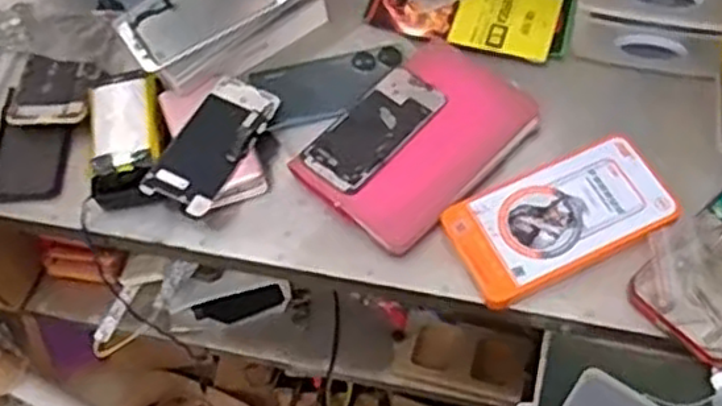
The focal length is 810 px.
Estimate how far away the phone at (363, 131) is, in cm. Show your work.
Opposite edges: (321, 179), (422, 80)
Actual size across the line of sight ≈ 13.4 cm
Apparent size = √((422 − 321)² + (179 − 80)²) = 141 px
Depth = focal length × actual size ÷ apparent size = 810 × 13.4 ÷ 141 = 77.0 cm
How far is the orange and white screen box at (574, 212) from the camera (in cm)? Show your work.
Opposite edges: (463, 265), (652, 169)
Actual size across the line of sight ≈ 18.9 cm
Apparent size = √((652 − 463)² + (265 − 169)²) = 212 px
Depth = focal length × actual size ÷ apparent size = 810 × 18.9 ÷ 212 = 72.2 cm
